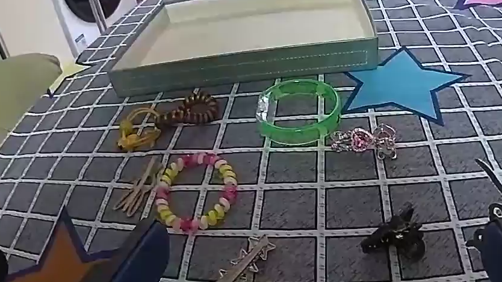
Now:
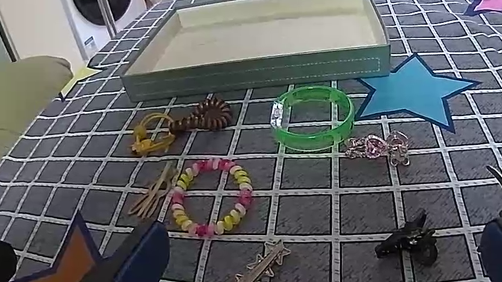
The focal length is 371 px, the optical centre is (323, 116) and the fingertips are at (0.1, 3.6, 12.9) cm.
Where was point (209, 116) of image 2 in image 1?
[195, 111]
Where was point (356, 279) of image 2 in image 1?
[342, 274]
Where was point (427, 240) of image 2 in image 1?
[414, 234]
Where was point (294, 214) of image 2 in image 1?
[279, 208]
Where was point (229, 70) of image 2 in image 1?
[215, 64]
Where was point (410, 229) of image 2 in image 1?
[396, 224]
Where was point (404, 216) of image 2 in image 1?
[390, 210]
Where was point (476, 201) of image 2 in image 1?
[465, 194]
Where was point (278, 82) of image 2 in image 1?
[265, 76]
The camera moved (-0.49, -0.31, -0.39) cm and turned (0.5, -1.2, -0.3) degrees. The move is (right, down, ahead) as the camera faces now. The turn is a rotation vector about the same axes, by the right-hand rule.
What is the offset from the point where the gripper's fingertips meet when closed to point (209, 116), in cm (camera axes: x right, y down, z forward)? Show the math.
Match in image 1: (195, 111)
Lens distortion: small
Without the rotation = (195, 111) rotated by (-0.5, 1.2, 0.3) degrees = (204, 114)
Shift in x = 204 - 209 = -5 px, too small to triangulate
Estimated depth: about 33.0 cm
Right of the camera: about -10.5 cm
Down from the camera: about 0.1 cm
From the fingertips = (right, down, depth) - fingertips = (-10.5, 0.1, 33.0) - (0.1, 3.6, 12.9) = (-10.6, -3.5, 20.1) cm
Between the fingers? no
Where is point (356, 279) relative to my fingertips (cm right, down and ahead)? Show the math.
Match in image 1: (342, 274)
Lens distortion: too large to triangulate
Estimated depth: about 20.2 cm
Right of the camera: about 1.9 cm
Down from the camera: about 9.6 cm
From the fingertips = (right, down, depth) - fingertips = (1.9, 9.6, 20.2) - (0.1, 3.6, 12.9) = (1.8, 6.0, 7.3) cm
Between the fingers? no
